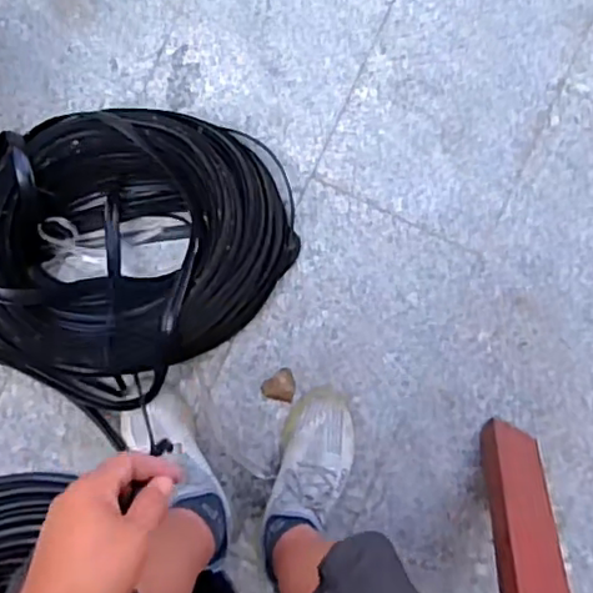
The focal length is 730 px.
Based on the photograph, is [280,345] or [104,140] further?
[280,345]

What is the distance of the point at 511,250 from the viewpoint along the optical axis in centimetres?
115.6

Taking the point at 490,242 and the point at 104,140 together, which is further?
the point at 490,242

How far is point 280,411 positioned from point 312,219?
0.30 metres

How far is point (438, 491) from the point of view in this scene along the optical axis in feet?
3.87

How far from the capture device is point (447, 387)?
1162 mm

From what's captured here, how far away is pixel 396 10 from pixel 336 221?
34.4cm

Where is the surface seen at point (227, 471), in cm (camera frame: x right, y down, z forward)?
(-10.7, 26.7, 114.2)

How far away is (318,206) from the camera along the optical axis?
112.4 cm

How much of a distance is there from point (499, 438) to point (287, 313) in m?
0.36

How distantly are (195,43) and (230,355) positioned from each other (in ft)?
1.60

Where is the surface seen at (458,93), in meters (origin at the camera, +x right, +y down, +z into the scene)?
(0.253, -0.318, 1.132)

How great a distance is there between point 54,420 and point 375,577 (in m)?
0.62

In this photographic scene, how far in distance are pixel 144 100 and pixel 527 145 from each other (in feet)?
1.97

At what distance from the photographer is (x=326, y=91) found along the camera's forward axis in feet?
3.65

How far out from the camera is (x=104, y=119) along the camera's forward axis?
0.98 meters

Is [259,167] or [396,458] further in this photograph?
[396,458]

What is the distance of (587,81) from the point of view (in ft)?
3.74

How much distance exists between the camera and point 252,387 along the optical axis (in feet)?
3.75

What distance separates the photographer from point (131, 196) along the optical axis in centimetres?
97.8

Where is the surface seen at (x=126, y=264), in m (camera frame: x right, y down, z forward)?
(-0.235, -0.045, 0.988)
